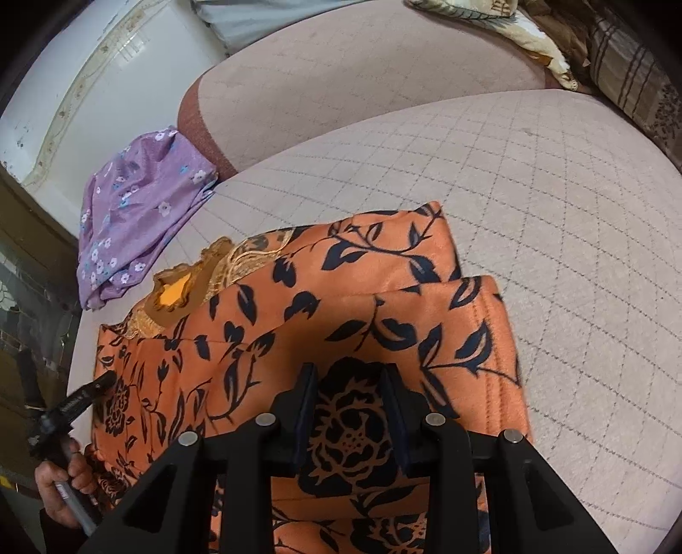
**From where the camera sits, does the point at (x=500, y=139) lie nearer than the point at (x=370, y=353)?
[a] No [b] Yes**
[a] No

**How far apart, point to point, are the point at (x=311, y=199) and the point at (x=228, y=345)?
[a] 11.1 in [b] 6.5 in**
[b] 6.5 in

**How far is the point at (x=228, y=345) from where the picture was taken?
[a] 6.5 in [b] 10.1 in**
[a] 6.5 in

**If I'm looking through this camera, how far away is the point at (x=539, y=223)?
[a] 3.3 in [b] 1.8 in [c] 0.9 in [d] 6.0 in**
[d] 6.0 in

